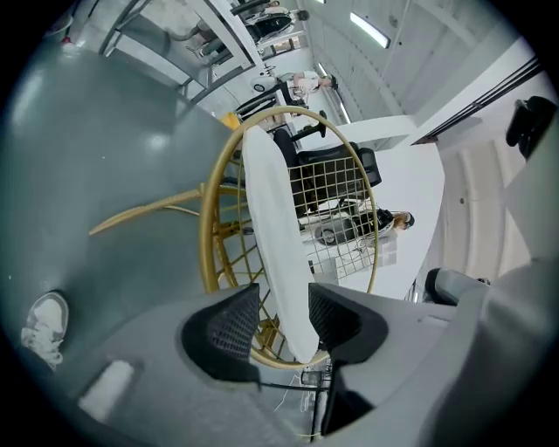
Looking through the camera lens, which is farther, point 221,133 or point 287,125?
point 287,125

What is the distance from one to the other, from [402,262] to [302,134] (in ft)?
10.43

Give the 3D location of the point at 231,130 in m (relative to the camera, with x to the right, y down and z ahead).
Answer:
(-0.426, -0.774, 0.953)

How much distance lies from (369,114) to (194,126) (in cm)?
427.4

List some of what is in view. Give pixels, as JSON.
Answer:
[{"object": "cushion", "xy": [268, 209]}, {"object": "white shoe", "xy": [45, 319]}]

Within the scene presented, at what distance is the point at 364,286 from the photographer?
2.46 metres

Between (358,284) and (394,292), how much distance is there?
96.9 centimetres

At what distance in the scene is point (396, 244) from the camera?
207.5 centimetres

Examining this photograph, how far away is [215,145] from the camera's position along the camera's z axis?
759mm

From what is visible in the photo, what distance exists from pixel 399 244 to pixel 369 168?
2289 millimetres

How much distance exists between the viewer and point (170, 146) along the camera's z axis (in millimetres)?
454

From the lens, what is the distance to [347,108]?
3.68m

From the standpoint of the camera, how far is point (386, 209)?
7.311 feet

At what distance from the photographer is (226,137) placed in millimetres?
883

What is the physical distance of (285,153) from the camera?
689 mm

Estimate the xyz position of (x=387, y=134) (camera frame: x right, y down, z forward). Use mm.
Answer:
(1566, -1295, 1424)
